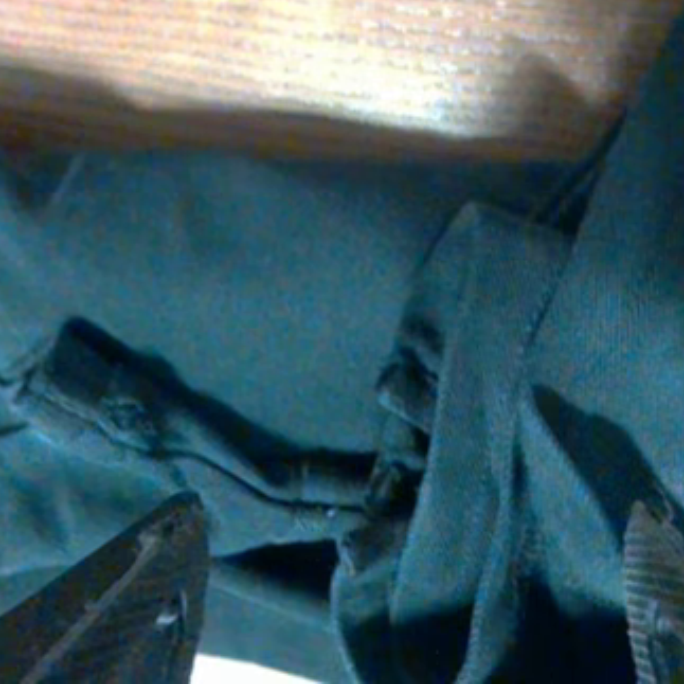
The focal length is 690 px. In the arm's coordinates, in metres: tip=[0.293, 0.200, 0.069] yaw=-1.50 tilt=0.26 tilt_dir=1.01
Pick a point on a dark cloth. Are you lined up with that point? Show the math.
Dark cloth: at (420, 356)
Spot straight below the gripper: (458, 433)
Gap right in the picture ≈ -0.009 m
Gap up in the picture ≈ 0.011 m
Picture right, in the arm's axes = (cos(yaw), sin(yaw)) = (cos(-1.50), sin(-1.50)) = (0.071, -0.997)
Picture up, in the arm's axes = (-sin(yaw), cos(yaw)) = (0.997, 0.071)
Move = gap right × picture right + gap up × picture up = -0.009 × (0.071, -0.997) + 0.011 × (0.997, 0.071) = (0.010, 0.010) m
Goal = tip + move = (0.293, 0.200) + (0.010, 0.010) = (0.303, 0.210) m
Length of the move = √(0.010² + 0.010²) = 0.014 m
Lined up (within 0.02 m)? 0.014 < 0.02, so yes
